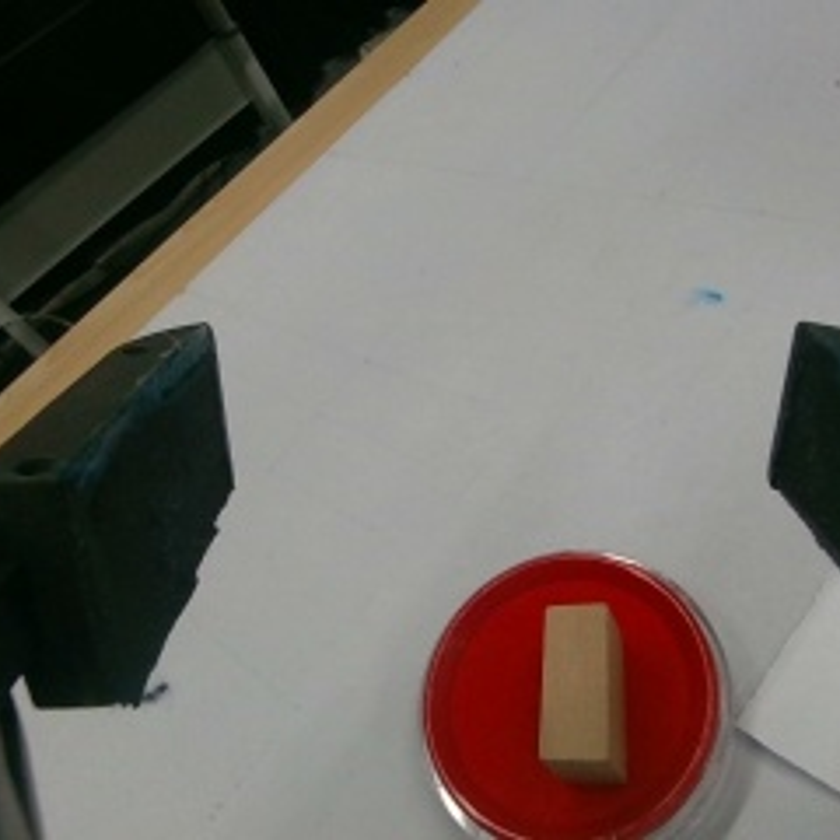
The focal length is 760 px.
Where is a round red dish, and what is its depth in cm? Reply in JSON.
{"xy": [509, 796], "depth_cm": 18.0}
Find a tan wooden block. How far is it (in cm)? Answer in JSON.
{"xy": [582, 705], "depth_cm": 16.3}
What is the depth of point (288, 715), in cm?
22.8
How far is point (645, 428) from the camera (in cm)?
24.7
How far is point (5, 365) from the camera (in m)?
1.49
